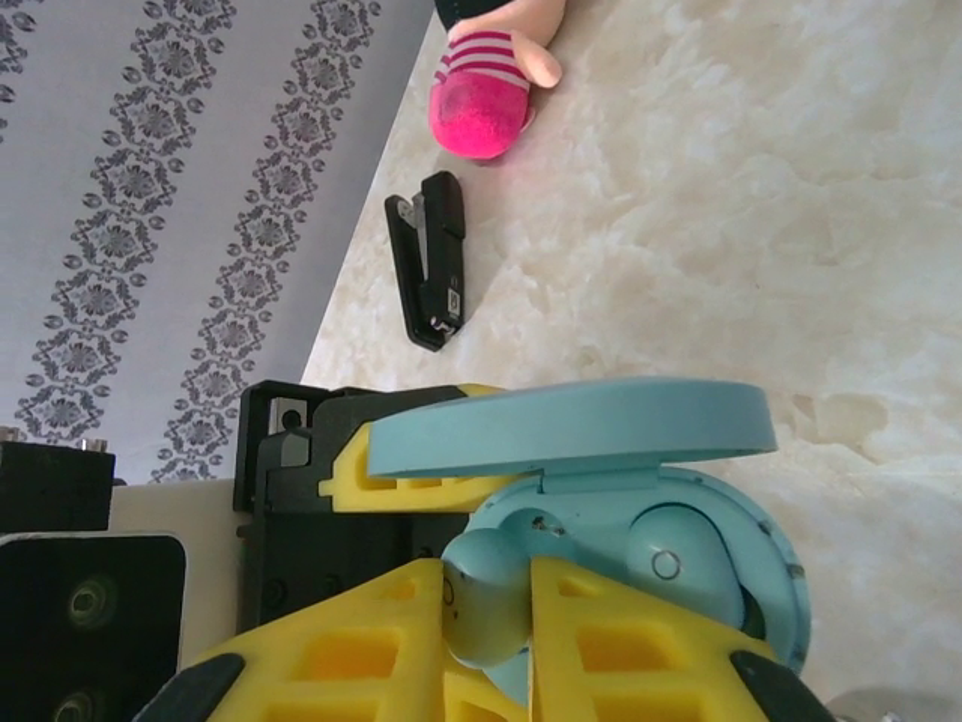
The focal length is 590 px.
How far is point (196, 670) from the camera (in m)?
0.061
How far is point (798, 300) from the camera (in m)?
0.290
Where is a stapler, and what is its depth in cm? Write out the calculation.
Location: (426, 224)
Edges: (396, 268), (461, 257)
Apparent size = √((461 - 396)² + (268 - 257)²) = 66 px
Real size ≈ 5.6 cm
Depth = focal length · real size / apparent size = 590 · 5.6 / 66 = 50.1 cm
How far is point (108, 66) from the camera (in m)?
0.520
